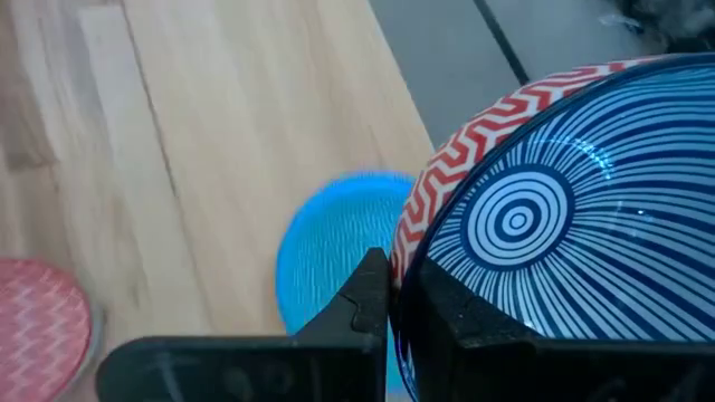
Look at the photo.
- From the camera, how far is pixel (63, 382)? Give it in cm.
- approximately 26.2 cm
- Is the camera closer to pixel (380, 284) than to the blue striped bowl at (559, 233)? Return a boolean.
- true
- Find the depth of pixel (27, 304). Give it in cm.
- approximately 27.5 cm
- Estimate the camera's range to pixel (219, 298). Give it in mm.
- approximately 357 mm
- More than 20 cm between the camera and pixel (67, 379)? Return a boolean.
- true
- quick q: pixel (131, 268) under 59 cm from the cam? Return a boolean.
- true
